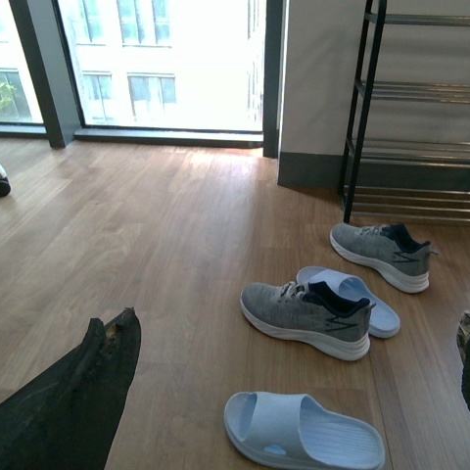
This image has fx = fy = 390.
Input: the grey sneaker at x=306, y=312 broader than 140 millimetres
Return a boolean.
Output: False
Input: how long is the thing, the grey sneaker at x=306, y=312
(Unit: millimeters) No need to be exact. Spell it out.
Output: Two hundred forty-four millimetres.
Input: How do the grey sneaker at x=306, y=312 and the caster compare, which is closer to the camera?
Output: The grey sneaker.
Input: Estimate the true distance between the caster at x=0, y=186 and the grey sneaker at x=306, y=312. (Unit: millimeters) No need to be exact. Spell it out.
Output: One thousand ninety-five millimetres.
